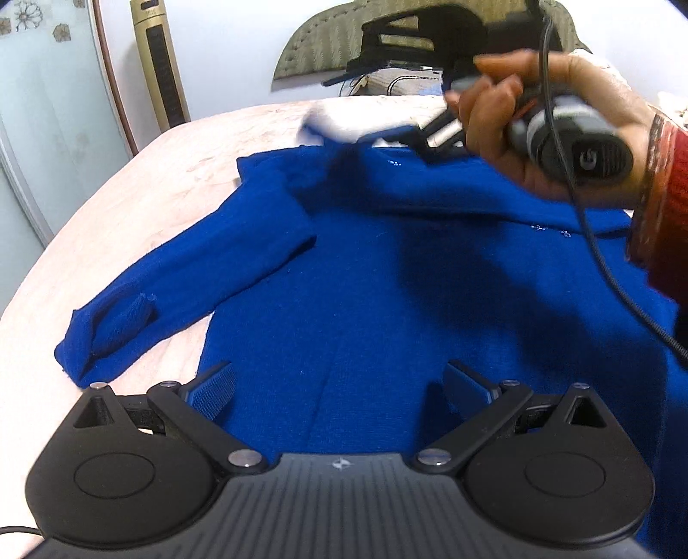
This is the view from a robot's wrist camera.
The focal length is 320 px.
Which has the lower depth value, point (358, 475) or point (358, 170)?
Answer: point (358, 475)
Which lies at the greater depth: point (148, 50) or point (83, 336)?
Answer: point (148, 50)
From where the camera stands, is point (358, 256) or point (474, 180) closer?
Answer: point (358, 256)
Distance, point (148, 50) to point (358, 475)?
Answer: 1.340 m
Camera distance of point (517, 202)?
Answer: 0.274 m
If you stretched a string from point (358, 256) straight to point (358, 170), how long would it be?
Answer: 0.118 m
